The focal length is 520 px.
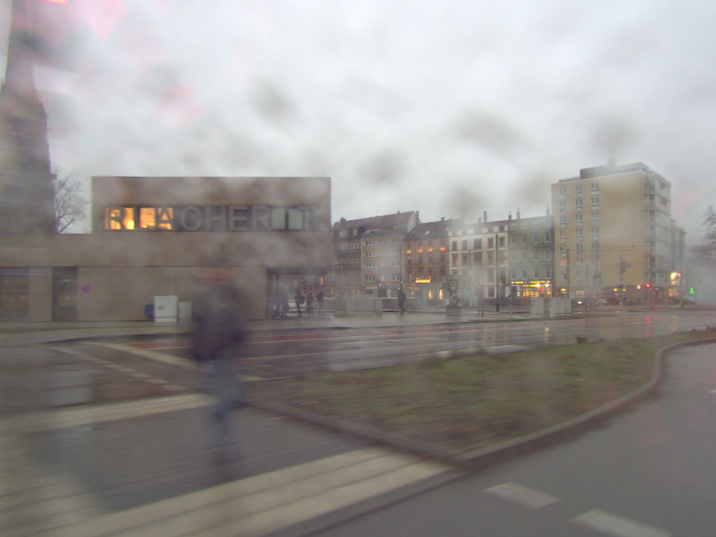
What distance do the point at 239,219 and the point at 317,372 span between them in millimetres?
20673

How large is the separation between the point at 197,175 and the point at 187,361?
25038 millimetres

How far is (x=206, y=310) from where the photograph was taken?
4.57 metres

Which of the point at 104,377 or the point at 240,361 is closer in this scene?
the point at 240,361

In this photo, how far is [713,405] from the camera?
6971 millimetres

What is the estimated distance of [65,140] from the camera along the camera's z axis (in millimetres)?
2876

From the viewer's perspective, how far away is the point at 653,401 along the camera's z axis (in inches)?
280

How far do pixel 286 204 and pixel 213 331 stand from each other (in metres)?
24.3

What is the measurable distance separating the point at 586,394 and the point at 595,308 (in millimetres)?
35883

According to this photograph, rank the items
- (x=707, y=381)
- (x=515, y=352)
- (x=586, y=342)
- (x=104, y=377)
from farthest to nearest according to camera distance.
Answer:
1. (x=104, y=377)
2. (x=586, y=342)
3. (x=515, y=352)
4. (x=707, y=381)

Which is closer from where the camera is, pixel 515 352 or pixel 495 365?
pixel 495 365

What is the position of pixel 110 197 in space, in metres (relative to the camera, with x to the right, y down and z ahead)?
(-13.32, -3.65, 27.29)

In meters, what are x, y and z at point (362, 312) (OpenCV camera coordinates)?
(0.30, 3.08, 36.99)

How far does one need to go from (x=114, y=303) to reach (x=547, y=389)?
2537 centimetres

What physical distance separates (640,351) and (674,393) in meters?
5.01

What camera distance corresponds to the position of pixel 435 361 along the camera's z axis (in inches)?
396

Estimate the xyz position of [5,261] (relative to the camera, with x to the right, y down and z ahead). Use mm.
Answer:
(-18732, -353, 26667)

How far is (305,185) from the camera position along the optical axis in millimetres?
28253

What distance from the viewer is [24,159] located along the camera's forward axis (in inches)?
111

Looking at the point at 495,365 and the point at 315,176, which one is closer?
the point at 495,365

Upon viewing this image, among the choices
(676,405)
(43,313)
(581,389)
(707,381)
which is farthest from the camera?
(707,381)

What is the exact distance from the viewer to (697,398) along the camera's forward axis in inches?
296

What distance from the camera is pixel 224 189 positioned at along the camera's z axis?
27848 millimetres
